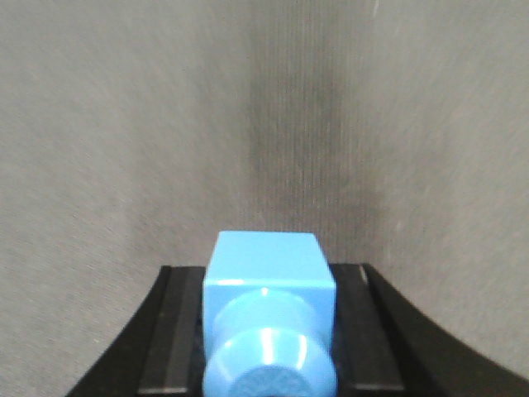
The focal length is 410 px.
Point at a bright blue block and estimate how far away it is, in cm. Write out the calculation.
Location: (270, 287)
Edges: (203, 314), (333, 314)
Size in pixels = 333 - 203 = 130 px
True size ≈ 2.8 cm
Distance = focal length · true size / size in pixels = 410 · 2.8 / 130 = 8.8 cm
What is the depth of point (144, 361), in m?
0.078
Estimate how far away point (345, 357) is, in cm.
8.2
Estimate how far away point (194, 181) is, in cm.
21.8
